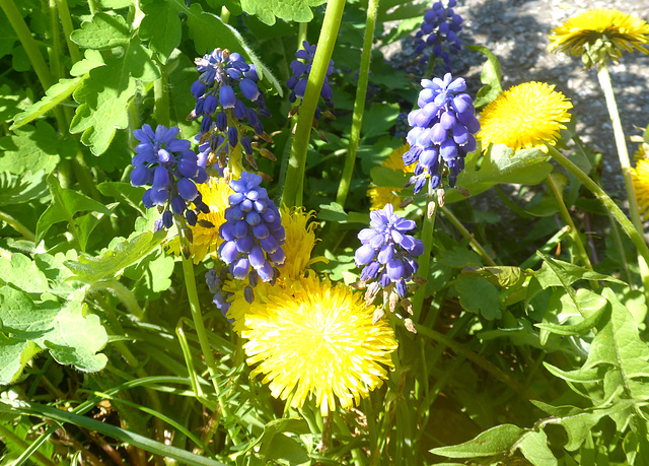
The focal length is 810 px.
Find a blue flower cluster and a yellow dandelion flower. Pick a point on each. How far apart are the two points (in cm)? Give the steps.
Blue flower cluster: at (440, 131), depth ≈ 25.8 cm
Yellow dandelion flower: at (317, 344), depth ≈ 25.5 cm
Difference in the image plane ≈ 7.8 cm
Depth difference = 25.8 - 25.5 = 0.3 cm
Straight-line distance = √(difference in the image plane² + depth difference²) = √(7.8² + 0.3²) = 7.8 cm
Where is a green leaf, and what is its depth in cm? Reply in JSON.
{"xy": [110, 82], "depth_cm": 26.4}
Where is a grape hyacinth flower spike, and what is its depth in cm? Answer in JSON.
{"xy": [251, 233], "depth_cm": 25.4}
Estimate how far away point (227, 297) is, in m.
0.29
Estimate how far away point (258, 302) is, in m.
0.27
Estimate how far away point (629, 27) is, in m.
0.33
